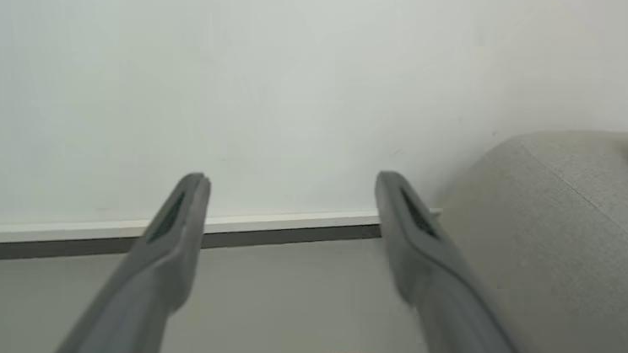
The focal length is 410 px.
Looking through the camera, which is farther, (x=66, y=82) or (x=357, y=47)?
(x=357, y=47)

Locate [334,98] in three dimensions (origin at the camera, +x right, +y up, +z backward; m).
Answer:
(0.032, 0.121, -0.635)

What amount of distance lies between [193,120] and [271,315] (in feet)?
1.095

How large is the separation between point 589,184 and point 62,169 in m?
0.704

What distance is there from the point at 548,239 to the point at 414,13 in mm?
351

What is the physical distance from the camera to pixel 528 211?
56.8cm

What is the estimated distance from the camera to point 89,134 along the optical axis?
0.541 meters

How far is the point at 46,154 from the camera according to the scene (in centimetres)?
53.9

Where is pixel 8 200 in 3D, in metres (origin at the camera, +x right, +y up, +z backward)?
(-0.443, -0.036, -0.561)

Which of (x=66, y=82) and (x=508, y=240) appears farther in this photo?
(x=508, y=240)

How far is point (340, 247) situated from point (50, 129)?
1.801ft

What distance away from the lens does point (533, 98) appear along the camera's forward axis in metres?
0.773

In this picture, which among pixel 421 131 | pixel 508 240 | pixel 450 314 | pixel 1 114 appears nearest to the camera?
pixel 450 314

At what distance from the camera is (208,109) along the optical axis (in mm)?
579

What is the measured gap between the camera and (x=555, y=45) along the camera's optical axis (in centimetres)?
71.1

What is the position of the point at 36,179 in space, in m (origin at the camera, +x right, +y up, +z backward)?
(-0.396, -0.006, -0.558)

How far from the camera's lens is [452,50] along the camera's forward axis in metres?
0.651

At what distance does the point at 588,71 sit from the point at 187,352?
83.6cm

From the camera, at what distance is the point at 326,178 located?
736 mm

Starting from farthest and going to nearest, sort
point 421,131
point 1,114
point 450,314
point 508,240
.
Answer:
point 421,131, point 508,240, point 1,114, point 450,314

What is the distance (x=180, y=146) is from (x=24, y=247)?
0.301 metres

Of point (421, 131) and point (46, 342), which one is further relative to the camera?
point (421, 131)

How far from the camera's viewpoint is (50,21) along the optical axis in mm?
442
